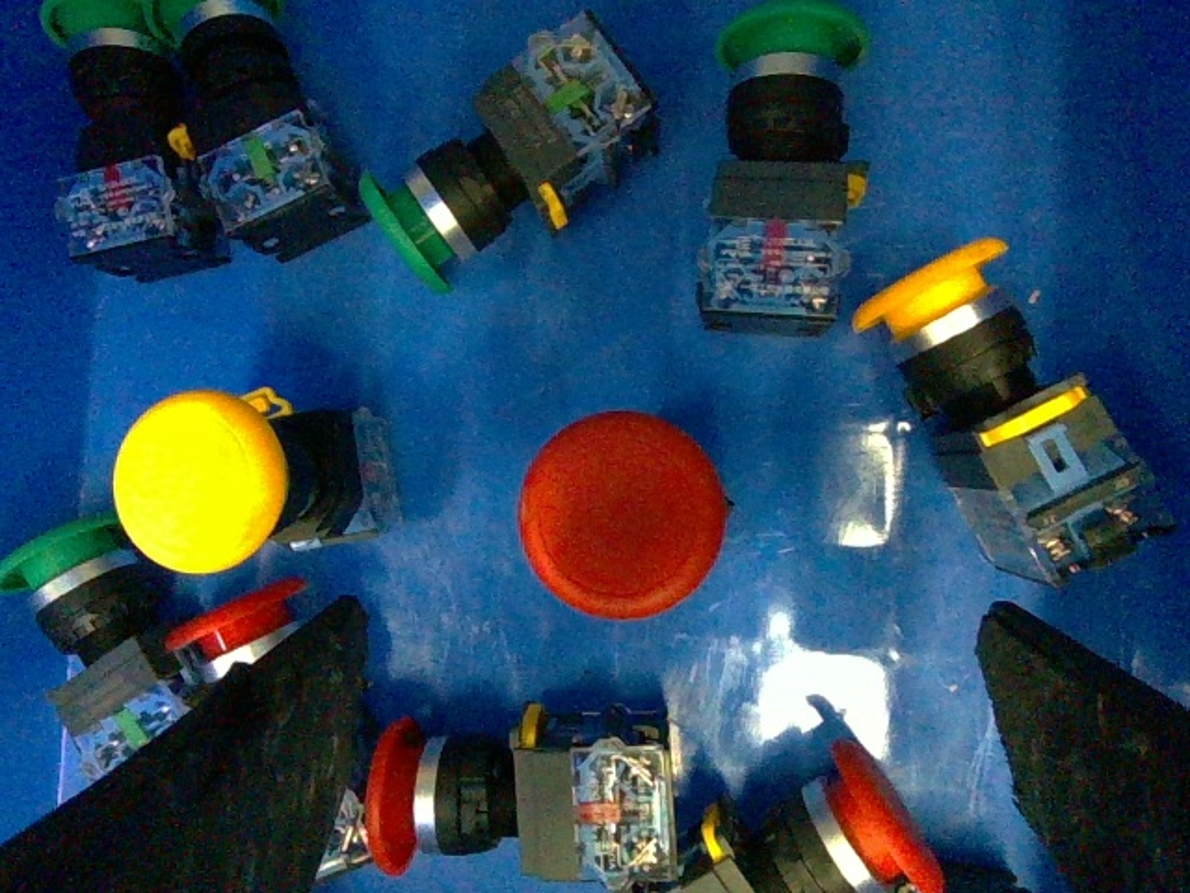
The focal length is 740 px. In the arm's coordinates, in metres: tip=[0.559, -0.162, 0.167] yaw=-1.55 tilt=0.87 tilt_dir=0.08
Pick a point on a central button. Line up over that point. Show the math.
Central button: at (620, 512)
Spot straight below the gripper: (647, 668)
Offset right in the image ≈ -0.006 m
Offset up in the image ≈ 0.022 m
Image right, in the arm's axes = (cos(yaw), sin(yaw)) = (cos(-1.55), sin(-1.55)) = (0.021, -1.000)
Image up, in the arm's axes = (-sin(yaw), cos(yaw)) = (1.000, 0.021)
Move = offset right · image right + offset up · image up = -0.006 · (0.021, -1.000) + 0.022 · (1.000, 0.021) = (0.022, 0.006) m
New position = tip + move = (0.559, -0.162) + (0.022, 0.006) = (0.581, -0.156) m
Distance to move = √(0.022² + 0.006²) = 0.023 m
Lined up to begin with (within 0.02 m)? 0.023 ≥ 0.02, so no
